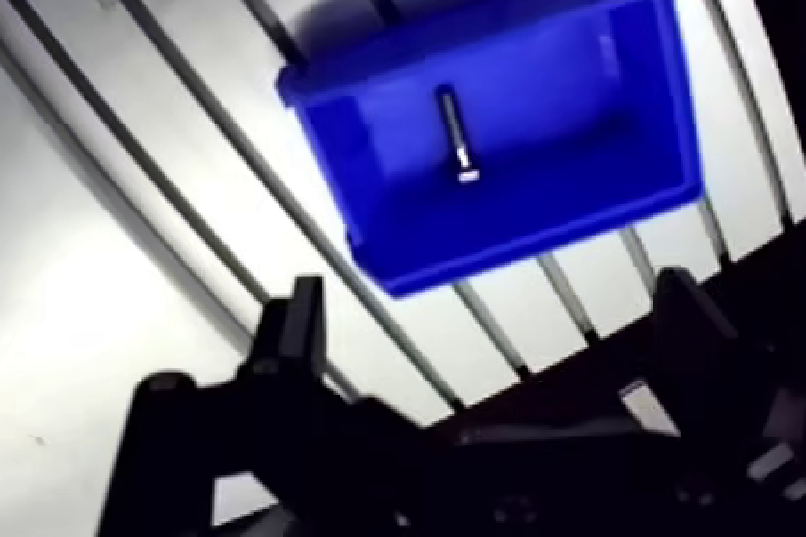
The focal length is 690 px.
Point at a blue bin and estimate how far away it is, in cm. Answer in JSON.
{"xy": [552, 57], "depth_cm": 32.6}
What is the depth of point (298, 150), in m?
0.350
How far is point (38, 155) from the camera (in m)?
0.339
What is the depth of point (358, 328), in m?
0.405
